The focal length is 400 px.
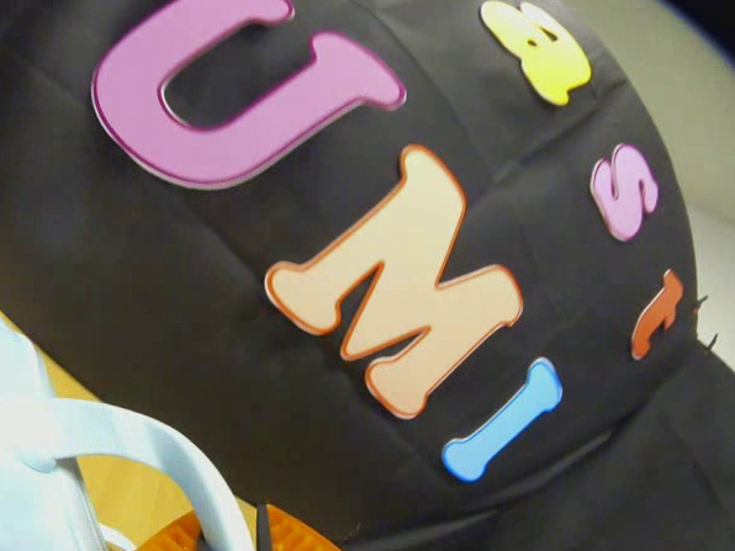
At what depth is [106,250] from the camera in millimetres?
397

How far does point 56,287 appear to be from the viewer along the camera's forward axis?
1.277 ft

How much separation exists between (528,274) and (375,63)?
1.220ft

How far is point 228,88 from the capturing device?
1.247 ft

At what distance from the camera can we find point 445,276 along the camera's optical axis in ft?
1.668

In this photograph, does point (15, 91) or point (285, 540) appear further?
point (15, 91)

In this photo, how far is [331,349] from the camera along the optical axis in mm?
495

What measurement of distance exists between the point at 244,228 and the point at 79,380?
13.55 inches

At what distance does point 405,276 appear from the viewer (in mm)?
493

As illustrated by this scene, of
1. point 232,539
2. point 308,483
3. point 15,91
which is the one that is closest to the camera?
point 232,539

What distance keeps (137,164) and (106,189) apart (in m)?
0.051

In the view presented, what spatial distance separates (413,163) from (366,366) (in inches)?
11.79

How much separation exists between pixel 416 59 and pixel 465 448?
2.169 ft

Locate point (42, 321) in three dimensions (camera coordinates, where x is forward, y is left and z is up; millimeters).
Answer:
(393, 428, -53)

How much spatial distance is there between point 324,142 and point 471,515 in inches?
31.28

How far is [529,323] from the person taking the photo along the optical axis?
0.575 meters

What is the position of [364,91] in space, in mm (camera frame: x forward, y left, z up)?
(419, -13, 243)

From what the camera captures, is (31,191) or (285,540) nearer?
(285,540)

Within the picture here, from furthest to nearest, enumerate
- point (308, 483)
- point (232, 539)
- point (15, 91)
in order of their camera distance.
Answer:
point (308, 483)
point (15, 91)
point (232, 539)

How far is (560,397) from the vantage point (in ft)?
2.126

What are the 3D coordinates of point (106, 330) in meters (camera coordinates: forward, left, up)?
(0.419, 0.330, -0.072)

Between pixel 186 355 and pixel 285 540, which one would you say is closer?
pixel 285 540

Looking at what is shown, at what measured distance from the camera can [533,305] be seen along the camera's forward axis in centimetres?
56.7
